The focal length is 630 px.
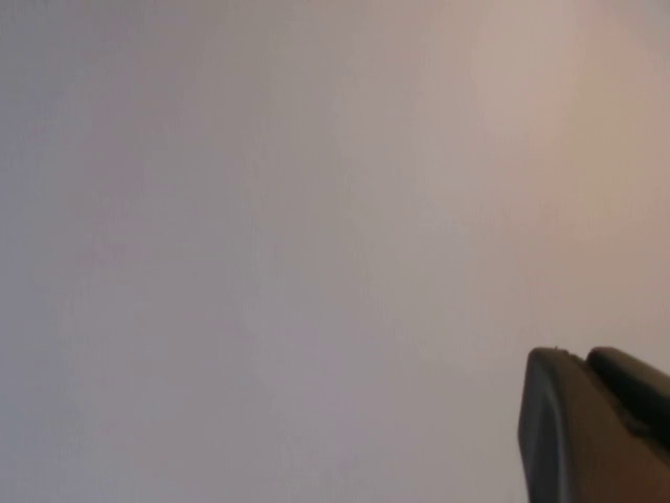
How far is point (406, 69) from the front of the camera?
0.558 metres

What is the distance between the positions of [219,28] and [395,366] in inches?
12.74

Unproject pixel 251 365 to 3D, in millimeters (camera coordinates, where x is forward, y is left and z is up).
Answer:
(528, 66, -87)

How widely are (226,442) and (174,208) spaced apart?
199 mm

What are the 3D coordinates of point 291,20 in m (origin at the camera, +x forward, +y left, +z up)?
(0.545, 0.034, 0.206)

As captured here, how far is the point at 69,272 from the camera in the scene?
1.675ft

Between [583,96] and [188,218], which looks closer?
[188,218]

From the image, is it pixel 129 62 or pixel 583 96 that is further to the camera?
pixel 583 96

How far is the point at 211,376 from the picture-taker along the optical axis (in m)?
0.524

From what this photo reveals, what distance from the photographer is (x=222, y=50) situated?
1.758 ft

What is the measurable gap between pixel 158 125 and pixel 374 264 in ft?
0.706

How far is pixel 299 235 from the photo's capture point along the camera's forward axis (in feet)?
1.766

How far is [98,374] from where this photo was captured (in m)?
0.511

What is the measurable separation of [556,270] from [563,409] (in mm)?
515

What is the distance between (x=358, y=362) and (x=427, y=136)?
20.7 centimetres

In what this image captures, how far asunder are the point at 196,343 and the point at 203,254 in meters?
0.074

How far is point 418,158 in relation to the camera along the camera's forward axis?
55.7 cm

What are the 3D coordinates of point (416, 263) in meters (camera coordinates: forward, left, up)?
(0.553, -0.074, -0.002)

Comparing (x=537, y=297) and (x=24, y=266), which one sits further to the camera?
(x=537, y=297)

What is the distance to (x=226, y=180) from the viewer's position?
1.742 feet

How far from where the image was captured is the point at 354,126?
1.806ft
